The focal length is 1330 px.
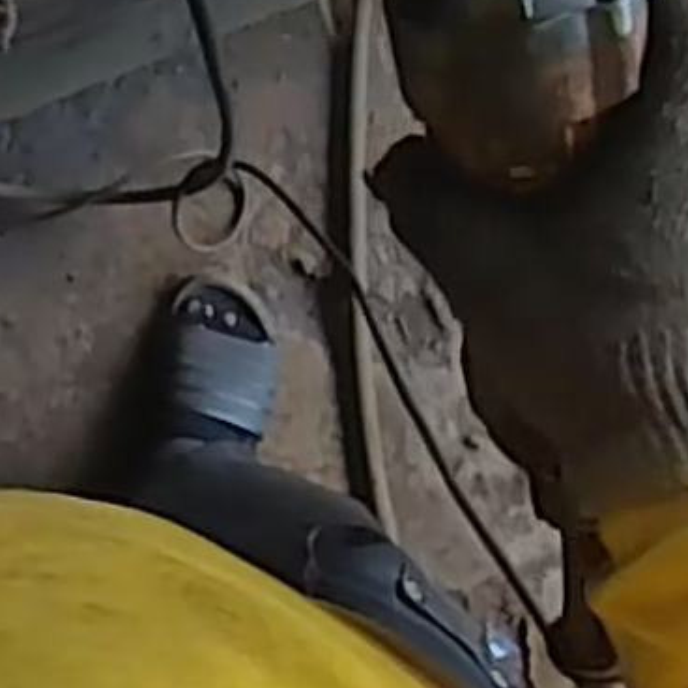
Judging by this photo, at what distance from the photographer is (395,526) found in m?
1.263

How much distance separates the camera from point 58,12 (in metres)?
0.721

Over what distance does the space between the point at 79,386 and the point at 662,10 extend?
3.057 ft

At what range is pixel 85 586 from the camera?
0.296 meters

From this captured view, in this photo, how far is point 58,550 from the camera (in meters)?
0.308

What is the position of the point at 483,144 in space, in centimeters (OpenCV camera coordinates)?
(4.1, -5.9, 39.0)

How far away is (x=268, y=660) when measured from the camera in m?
0.295

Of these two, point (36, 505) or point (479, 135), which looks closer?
point (36, 505)

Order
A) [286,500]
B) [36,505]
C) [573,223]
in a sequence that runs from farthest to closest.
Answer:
[286,500]
[573,223]
[36,505]

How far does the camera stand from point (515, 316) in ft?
1.259

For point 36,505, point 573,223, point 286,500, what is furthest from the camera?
point 286,500

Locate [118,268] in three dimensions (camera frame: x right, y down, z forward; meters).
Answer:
(-0.210, -0.070, 1.224)

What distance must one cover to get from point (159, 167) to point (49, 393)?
0.234m

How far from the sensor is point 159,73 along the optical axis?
121.3cm

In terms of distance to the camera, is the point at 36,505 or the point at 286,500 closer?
the point at 36,505

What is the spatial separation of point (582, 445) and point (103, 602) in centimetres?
15.2

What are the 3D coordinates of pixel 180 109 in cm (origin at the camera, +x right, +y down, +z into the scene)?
(-15.1, -21.7, 120.6)

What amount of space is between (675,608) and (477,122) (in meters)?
0.140

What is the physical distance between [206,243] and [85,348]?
14.9cm

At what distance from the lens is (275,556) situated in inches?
18.75

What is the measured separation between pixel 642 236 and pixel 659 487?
0.221 ft

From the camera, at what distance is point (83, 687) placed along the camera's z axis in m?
0.264
